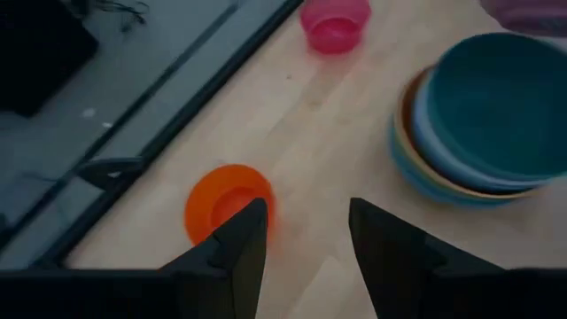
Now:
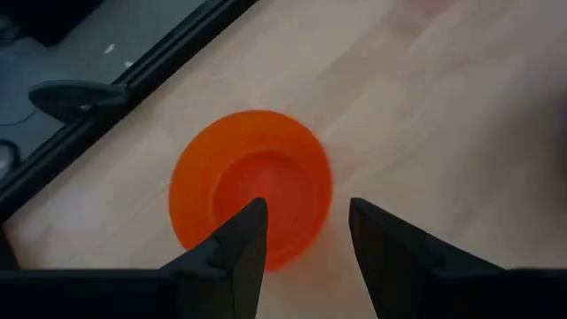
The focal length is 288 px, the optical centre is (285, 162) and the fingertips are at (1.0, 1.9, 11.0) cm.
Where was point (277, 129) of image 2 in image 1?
[244, 175]
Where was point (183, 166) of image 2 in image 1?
[190, 203]
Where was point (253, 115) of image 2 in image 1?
[230, 167]
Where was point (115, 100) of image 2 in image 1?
[135, 167]
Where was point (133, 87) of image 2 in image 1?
[146, 156]
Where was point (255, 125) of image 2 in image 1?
[230, 174]
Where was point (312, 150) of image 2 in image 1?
[264, 185]
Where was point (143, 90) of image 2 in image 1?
[151, 157]
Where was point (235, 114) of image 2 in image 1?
[218, 169]
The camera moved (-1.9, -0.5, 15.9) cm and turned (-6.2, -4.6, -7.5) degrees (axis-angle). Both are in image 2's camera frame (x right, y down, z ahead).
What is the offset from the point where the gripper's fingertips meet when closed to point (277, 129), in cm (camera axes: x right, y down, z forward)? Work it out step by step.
Match in image 1: (244, 175)
Lens distortion: small, but the shift is too small to rely on once the turn is undone
Estimated depth: about 22.2 cm
Right of the camera = (x - centre x) * depth / focal length = (277 - 285) * 22.2 / 288 = -0.6 cm
Down from the camera = (y - centre y) * depth / focal length = (129 - 162) * 22.2 / 288 = -2.5 cm
Offset = (right, down, depth) - fingertips = (-0.6, -2.5, 22.2) - (1.0, 1.9, 11.0) = (-1.6, -4.4, 11.2) cm
Between the fingers? no
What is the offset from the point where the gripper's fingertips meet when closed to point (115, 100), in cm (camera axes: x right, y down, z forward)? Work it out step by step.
Match in image 1: (135, 167)
Lens distortion: small
Corrected for the turn = (135, 167) rotated by (6.2, 4.6, 7.5) degrees = (165, 119)
Shift in x = 165 - 115 = 50 px
Pixels from centre = 165 - 285 = -120 px
Depth = (focal length * move right - pixels from centre * move ahead) / shift = (288 * (-1.9) - (-120) * 15.9) / 50 = (-547.2 - (-1908)) / 50 = 1360.8 / 50 = 27.2 cm
Right of the camera: about -16.3 cm
Down from the camera: about -5.9 cm
Offset = (right, down, depth) - fingertips = (-16.3, -5.9, 27.2) - (1.0, 1.9, 11.0) = (-17.3, -7.8, 16.2) cm
Between the fingers? no
